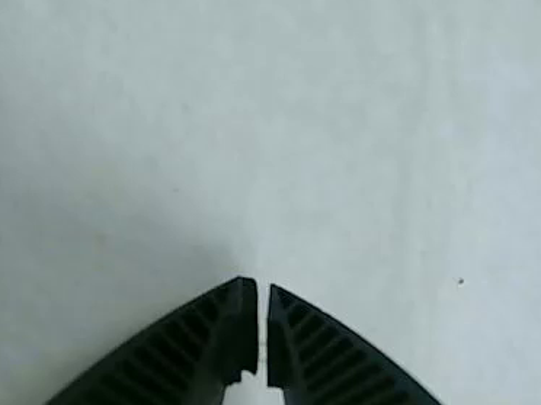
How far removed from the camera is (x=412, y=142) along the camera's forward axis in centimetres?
13.8

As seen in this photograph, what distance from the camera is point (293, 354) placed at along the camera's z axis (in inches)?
4.18

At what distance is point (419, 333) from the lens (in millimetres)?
139

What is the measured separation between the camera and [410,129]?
13.8 centimetres

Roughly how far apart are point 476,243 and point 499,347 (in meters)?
0.023

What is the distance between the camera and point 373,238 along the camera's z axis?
0.137m

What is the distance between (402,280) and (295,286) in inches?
0.90

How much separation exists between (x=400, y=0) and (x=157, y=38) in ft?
0.168

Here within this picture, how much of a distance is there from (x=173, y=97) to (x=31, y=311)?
5.0cm

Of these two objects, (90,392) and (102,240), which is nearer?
(90,392)

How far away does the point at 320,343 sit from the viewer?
110 millimetres

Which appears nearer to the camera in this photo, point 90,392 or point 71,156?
point 90,392

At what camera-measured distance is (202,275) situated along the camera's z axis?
13.3 cm

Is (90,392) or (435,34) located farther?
(435,34)

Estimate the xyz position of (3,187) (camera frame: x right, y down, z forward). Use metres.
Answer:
(-0.051, -0.003, 0.128)

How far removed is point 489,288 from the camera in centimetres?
14.1

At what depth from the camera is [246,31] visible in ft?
0.439

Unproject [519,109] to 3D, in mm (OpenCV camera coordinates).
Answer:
(54, -20, 142)

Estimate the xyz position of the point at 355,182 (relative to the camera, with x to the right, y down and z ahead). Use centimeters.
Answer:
(1.8, -0.4, 13.7)

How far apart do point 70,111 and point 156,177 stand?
2.1 centimetres

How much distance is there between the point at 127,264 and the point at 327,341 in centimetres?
4.4
